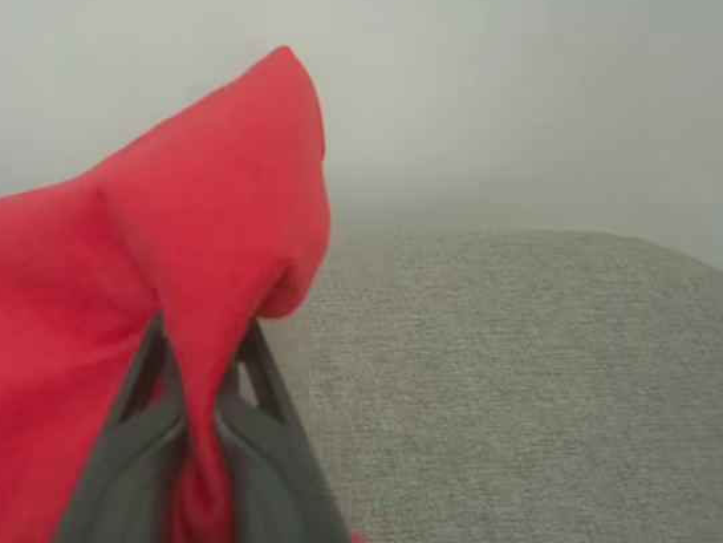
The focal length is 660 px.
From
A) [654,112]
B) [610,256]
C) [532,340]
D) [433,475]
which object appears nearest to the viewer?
[433,475]

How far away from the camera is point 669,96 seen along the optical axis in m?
0.412

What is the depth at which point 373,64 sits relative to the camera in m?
0.361

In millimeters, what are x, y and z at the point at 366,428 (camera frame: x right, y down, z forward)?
(1, 48, 204)

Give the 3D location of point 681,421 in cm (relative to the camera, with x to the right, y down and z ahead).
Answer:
(10.8, 5.2, 24.5)

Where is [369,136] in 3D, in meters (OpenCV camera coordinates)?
(0.003, -0.079, 0.394)

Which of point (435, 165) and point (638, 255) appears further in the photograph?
point (435, 165)

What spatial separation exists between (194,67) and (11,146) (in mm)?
119

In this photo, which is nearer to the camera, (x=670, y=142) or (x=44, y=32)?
(x=44, y=32)

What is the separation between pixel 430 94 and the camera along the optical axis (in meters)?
0.382

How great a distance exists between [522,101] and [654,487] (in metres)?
0.241

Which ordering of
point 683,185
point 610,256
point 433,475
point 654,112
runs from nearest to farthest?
point 433,475 → point 610,256 → point 654,112 → point 683,185

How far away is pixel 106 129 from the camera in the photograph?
35.6 cm

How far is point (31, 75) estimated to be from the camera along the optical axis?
324 mm

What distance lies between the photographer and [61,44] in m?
0.316

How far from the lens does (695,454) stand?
23.6cm

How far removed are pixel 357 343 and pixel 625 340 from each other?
107 mm

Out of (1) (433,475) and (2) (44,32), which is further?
(2) (44,32)

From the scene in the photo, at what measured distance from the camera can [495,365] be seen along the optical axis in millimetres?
238

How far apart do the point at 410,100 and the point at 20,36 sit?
21.2 cm

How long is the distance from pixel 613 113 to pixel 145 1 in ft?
0.890

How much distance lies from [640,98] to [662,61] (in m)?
0.023

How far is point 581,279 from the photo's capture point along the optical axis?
0.289 meters
